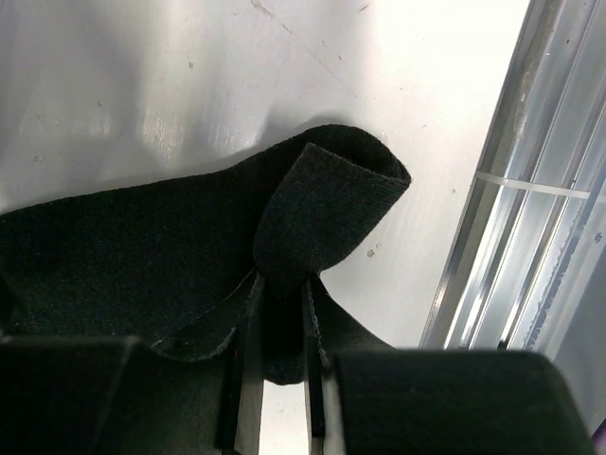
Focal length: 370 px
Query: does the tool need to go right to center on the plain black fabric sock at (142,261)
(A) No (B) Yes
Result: (A)
